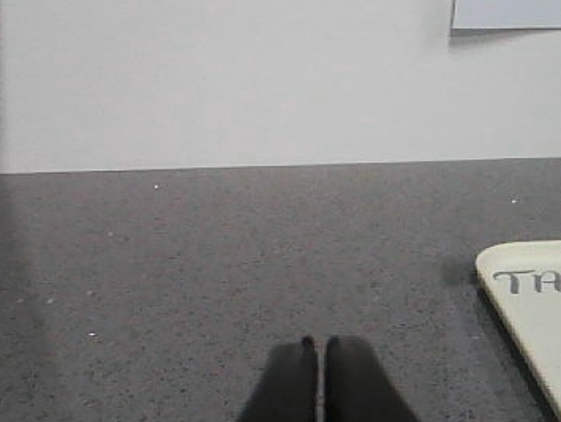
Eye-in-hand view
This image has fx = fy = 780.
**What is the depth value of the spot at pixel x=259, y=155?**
70.3 centimetres.

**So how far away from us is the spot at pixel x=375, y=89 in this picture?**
68.4 centimetres.

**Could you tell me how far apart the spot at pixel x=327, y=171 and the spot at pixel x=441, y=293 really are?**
25.6 centimetres.

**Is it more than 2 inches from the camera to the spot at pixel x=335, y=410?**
Yes.

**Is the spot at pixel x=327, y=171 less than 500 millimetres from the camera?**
No.

